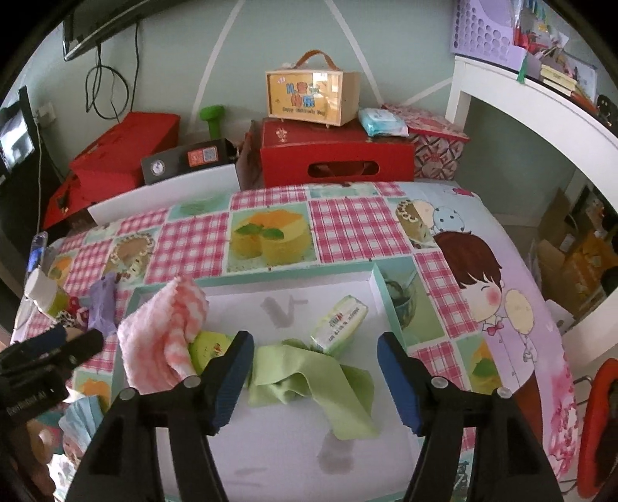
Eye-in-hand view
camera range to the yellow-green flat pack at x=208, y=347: 19.4 centimeters
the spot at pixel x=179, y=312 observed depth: 19.0 centimeters
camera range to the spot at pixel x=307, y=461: 15.5 centimeters
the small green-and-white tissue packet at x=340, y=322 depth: 17.0 centimeters
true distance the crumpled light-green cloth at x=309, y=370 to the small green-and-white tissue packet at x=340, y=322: 4.2 centimeters
